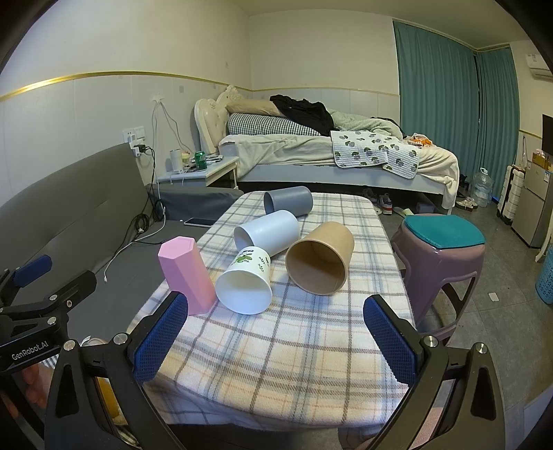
How far off is pixel [428, 143] from whoever took this picture?
(A) 1.39 meters
(B) 0.69 meters
Answer: A
How far into the scene is pixel [257, 386], counting from the camera?
(A) 0.09 meters
(B) 0.18 meters
Answer: B
Distance from camera: which is greater, pixel [433, 203] or pixel [136, 115]?
(A) pixel [433, 203]
(B) pixel [136, 115]
Answer: A
I need to know which of pixel [113, 229] and pixel [376, 79] is farther from the camera.
(A) pixel [113, 229]
(B) pixel [376, 79]
Answer: B
In this photo, does pixel [246, 72] lie less than 4 meters from the point the shot was taken from?
(A) No
(B) Yes
Answer: B
